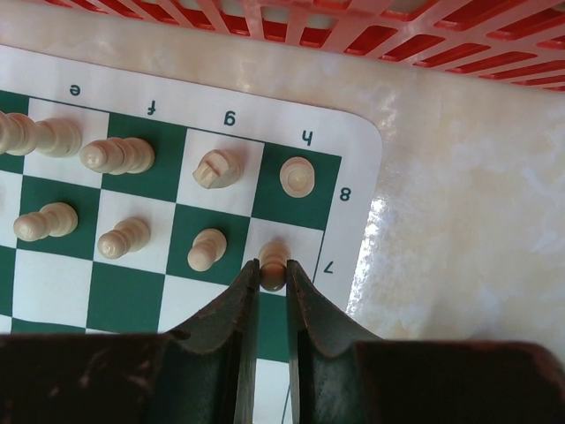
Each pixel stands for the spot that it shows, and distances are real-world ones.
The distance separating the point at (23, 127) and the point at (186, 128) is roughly 0.063 meters.
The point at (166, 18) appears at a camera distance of 0.138 meters.
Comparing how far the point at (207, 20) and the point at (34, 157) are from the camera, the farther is the point at (34, 157).
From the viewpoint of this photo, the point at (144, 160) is 0.155 meters away.
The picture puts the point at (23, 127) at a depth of 0.128 meters.
